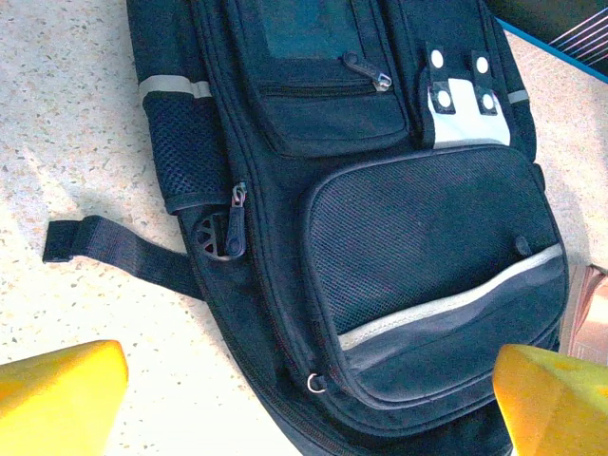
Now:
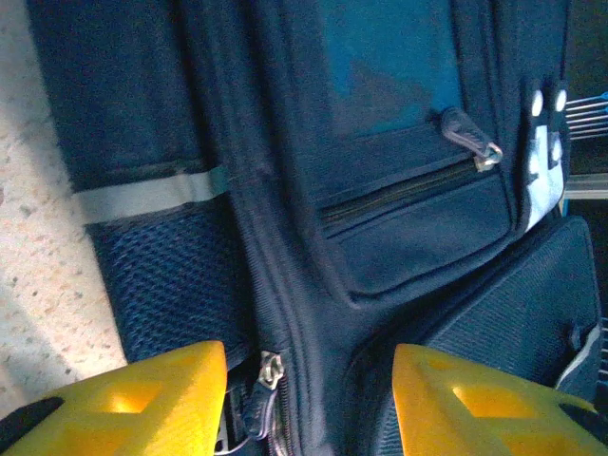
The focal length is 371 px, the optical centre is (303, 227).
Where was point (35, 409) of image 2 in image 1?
on the gripper
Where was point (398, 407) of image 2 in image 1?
on the gripper
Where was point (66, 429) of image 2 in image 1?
on the gripper
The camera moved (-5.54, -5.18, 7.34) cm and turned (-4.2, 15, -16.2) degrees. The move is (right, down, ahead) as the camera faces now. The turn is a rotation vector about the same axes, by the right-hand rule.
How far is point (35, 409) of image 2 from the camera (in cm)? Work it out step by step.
Match in image 1: it moves with the camera, so can't triangulate
Depth by eye: about 6.1 cm
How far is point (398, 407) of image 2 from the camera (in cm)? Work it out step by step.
Match in image 1: it moves with the camera, so can't triangulate
Depth by eye: about 9.0 cm
